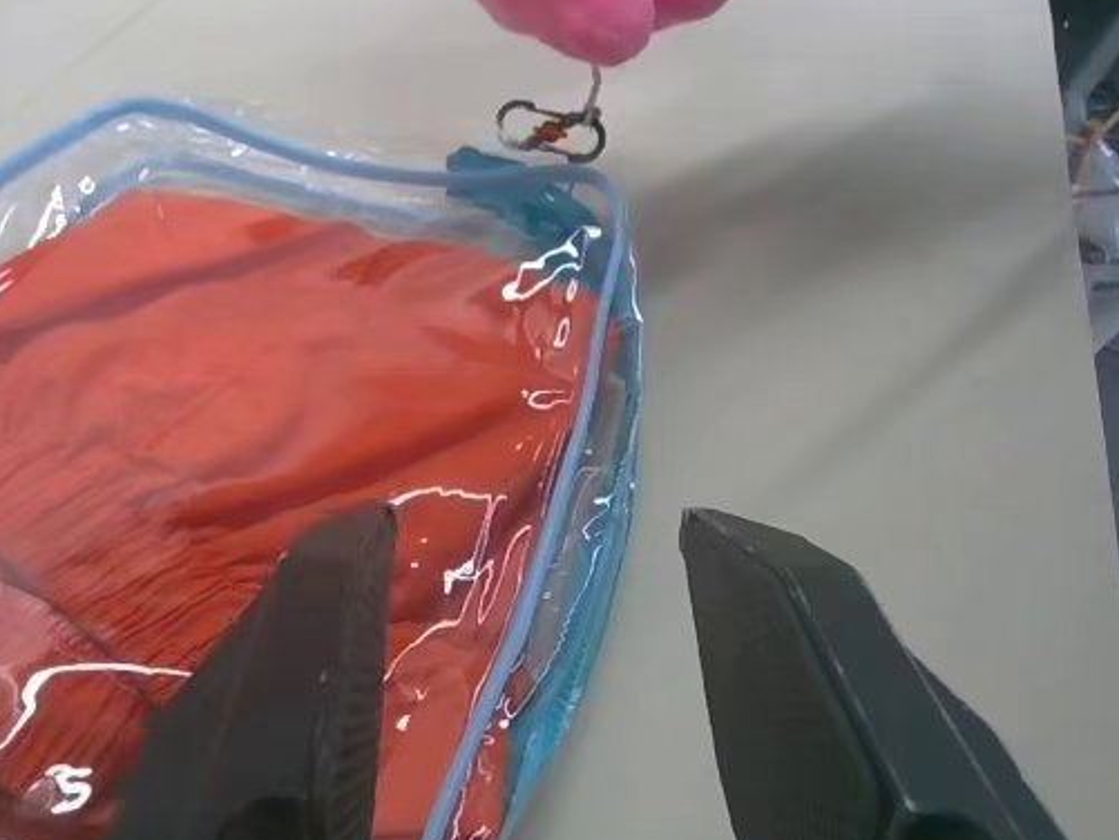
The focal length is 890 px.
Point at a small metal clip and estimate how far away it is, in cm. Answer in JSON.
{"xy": [555, 126], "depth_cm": 32.0}
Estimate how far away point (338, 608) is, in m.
0.07
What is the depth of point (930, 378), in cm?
25.7
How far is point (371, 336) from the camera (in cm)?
22.5
